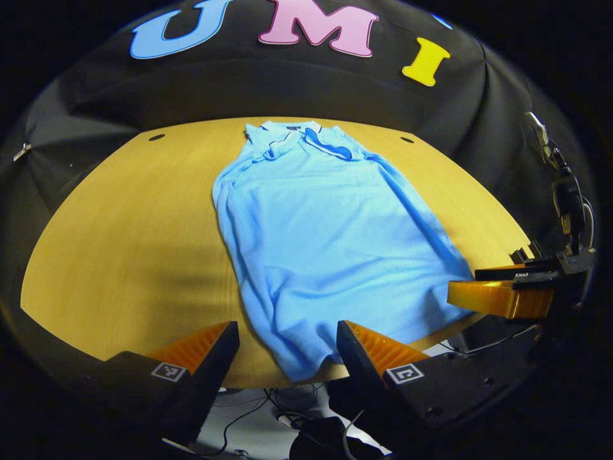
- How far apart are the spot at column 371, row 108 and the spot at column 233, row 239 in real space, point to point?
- Just about 701 mm.
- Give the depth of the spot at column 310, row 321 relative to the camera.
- Estimated at 161 mm.
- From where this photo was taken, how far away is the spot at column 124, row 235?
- Maybe 188 mm.
